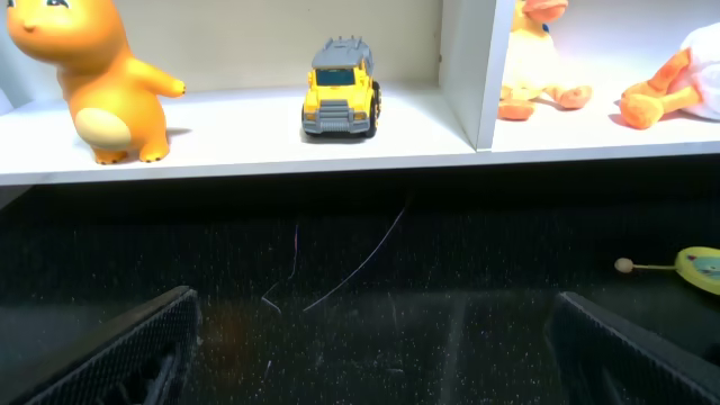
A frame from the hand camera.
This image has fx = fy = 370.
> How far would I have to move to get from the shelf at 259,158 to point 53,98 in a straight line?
37.4 cm
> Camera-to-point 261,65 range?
44.2 cm
